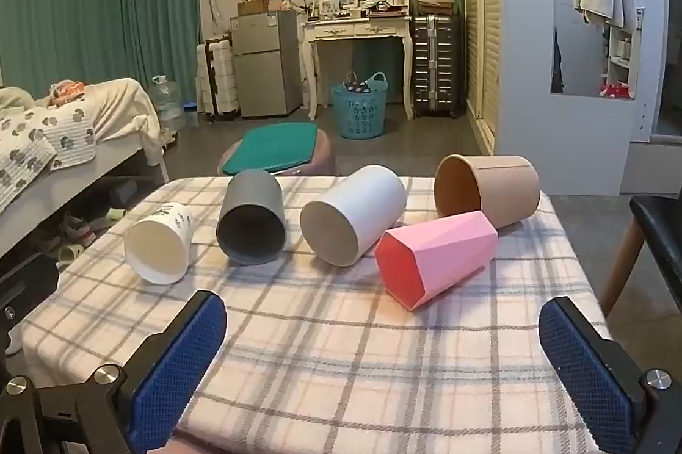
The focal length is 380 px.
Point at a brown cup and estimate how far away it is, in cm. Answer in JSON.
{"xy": [501, 188], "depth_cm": 35.7}
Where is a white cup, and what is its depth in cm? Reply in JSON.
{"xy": [159, 240], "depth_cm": 32.1}
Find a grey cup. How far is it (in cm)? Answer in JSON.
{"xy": [250, 232], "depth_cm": 39.5}
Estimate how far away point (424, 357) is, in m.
0.256
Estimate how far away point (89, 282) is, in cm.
32.5
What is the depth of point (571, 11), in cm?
119.5
